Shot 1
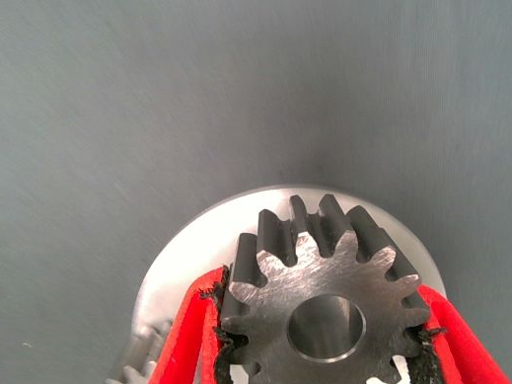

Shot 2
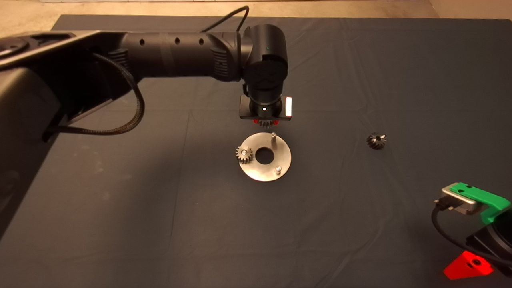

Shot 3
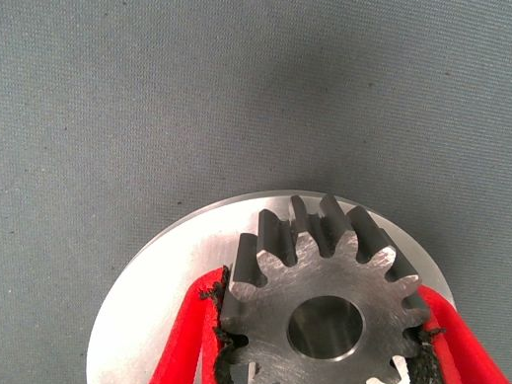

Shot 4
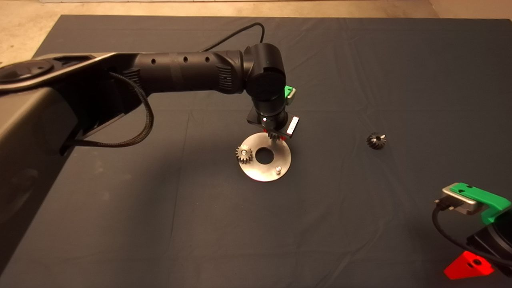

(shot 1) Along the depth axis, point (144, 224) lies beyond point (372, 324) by 3.2in.
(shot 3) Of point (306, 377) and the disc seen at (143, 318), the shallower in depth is point (306, 377).
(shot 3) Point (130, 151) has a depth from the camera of 4.8in.
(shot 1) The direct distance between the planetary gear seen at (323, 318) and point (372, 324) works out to 0.4in.
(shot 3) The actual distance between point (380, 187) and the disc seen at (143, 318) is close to 3.6in.
